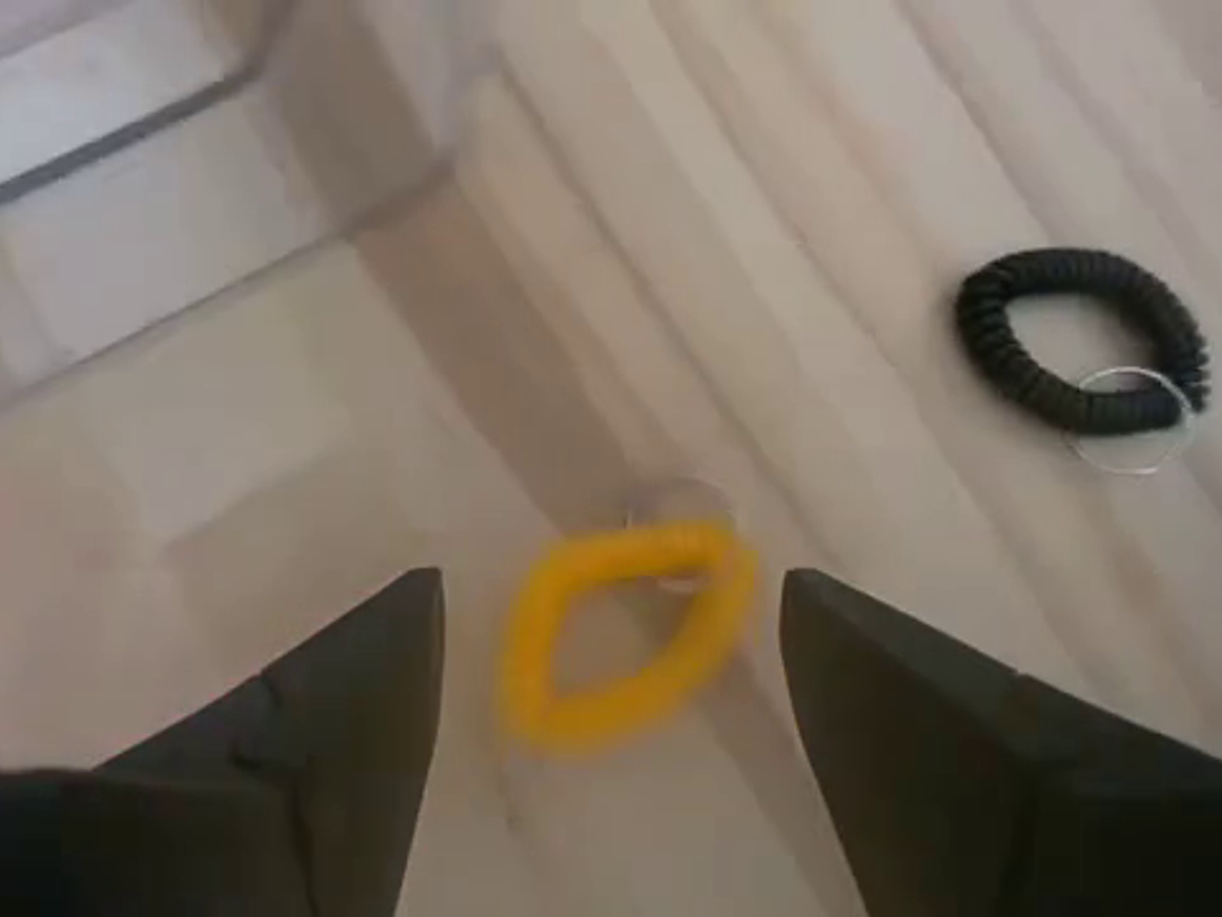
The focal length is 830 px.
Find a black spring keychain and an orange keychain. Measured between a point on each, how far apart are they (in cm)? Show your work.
Black spring keychain: at (1045, 271), depth ~ 18.0 cm
Orange keychain: at (568, 724), depth ~ 15.7 cm
Offset across the image ~ 14.0 cm
Depth offset = 18.0 - 15.7 = 2.3 cm
Straight-line distance = sqrt(offset across the image**2 + depth offset**2) = sqrt(14.0**2 + 2.3**2) = 14.2 cm
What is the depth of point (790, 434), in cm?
17.9
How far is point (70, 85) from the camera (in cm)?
17.7
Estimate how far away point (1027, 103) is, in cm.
19.6
